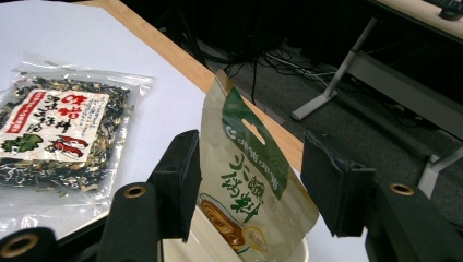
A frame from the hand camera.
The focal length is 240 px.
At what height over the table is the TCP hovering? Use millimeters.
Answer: 189 mm.
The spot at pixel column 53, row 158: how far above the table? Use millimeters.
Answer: 15 mm.
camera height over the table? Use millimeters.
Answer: 273 mm.
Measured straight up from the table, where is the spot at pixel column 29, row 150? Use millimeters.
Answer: 17 mm.
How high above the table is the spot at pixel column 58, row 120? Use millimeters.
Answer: 16 mm.
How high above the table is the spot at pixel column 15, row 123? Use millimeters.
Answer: 17 mm.
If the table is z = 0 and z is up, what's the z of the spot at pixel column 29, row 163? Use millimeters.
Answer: 15 mm.
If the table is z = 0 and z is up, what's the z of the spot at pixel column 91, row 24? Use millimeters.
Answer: 0 mm.
